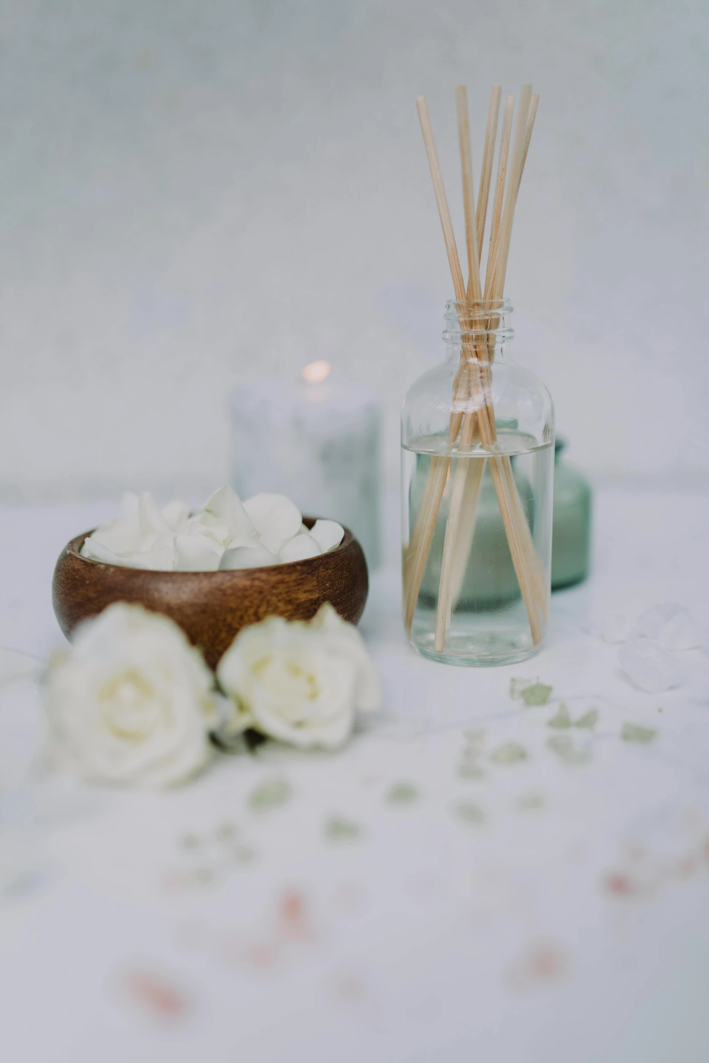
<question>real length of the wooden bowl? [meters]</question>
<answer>0.112</answer>
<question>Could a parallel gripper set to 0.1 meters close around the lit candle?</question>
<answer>Yep</answer>
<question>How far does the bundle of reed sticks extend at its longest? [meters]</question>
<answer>0.217</answer>
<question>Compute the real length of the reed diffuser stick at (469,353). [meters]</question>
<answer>0.215</answer>
